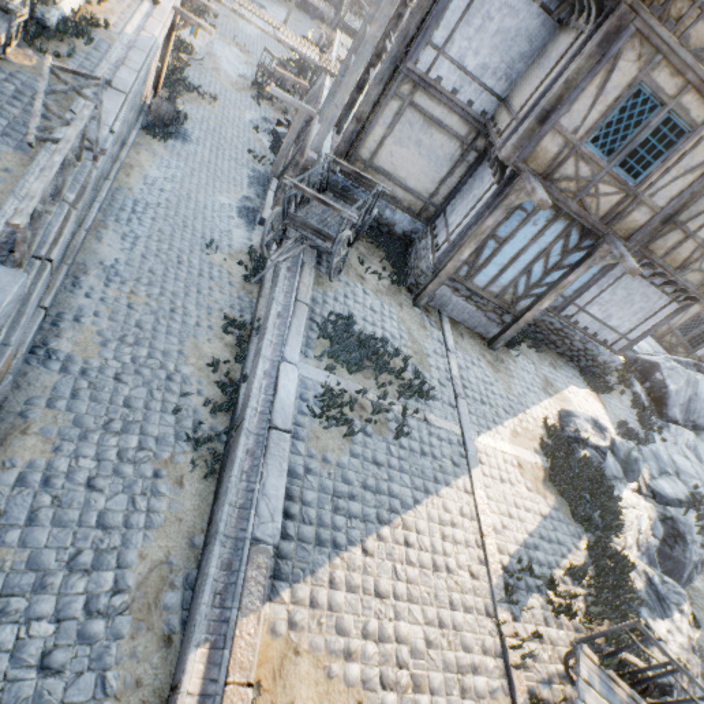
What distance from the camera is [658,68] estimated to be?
754cm

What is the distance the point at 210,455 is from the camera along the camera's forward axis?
705 cm

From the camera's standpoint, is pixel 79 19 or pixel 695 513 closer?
pixel 79 19

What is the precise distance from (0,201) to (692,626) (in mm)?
14400

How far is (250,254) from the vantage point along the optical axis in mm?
12441

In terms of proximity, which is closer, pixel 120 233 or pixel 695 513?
pixel 120 233

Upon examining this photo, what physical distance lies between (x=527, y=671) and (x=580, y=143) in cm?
940

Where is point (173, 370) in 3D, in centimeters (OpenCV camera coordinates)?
(-319, 32, 810)

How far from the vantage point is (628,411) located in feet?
47.5

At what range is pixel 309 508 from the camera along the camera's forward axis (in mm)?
6262

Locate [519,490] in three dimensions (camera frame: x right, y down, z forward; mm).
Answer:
(3467, 2843, 8870)

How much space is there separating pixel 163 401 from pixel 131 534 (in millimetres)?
2313

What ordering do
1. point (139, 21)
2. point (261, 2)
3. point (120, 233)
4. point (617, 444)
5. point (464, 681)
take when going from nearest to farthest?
point (464, 681) → point (120, 233) → point (617, 444) → point (139, 21) → point (261, 2)

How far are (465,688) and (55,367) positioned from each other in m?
7.47

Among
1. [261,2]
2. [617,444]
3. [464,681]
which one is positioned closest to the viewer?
[464,681]

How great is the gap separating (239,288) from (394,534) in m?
7.20

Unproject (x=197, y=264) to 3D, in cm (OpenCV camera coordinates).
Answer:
(-383, -222, 1112)

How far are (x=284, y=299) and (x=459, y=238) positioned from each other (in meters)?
4.59

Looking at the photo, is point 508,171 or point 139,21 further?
point 139,21

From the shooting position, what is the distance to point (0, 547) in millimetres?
5006

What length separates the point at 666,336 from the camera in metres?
21.6

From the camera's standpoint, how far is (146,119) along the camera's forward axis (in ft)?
53.2

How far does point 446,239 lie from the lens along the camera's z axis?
434 inches
